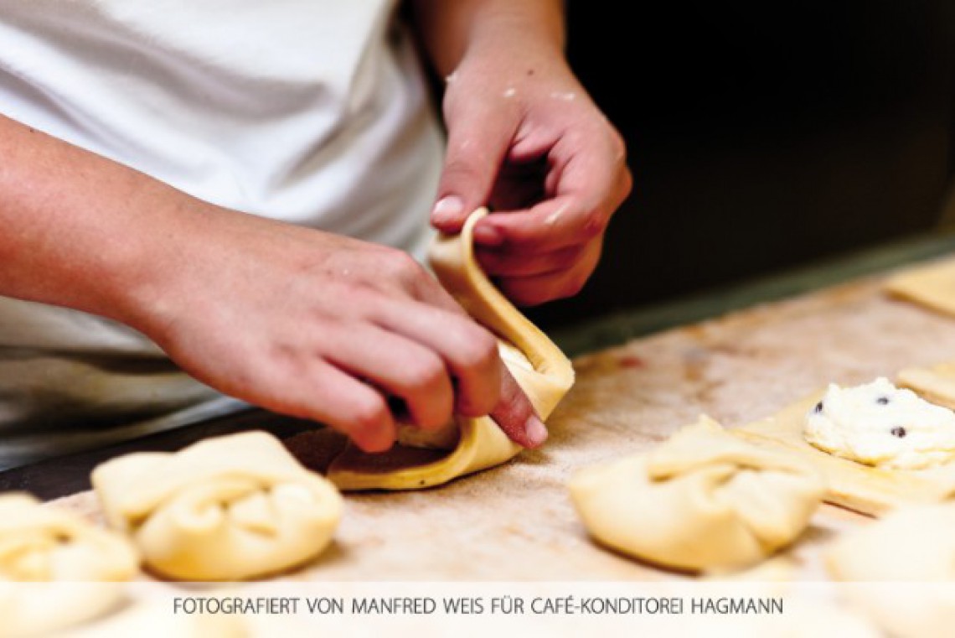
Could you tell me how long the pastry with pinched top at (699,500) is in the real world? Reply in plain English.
close to 0.083 m

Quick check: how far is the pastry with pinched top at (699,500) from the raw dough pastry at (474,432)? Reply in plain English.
Approximately 0.100 m.

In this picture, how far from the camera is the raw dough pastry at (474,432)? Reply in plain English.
I'd say 0.620 m.

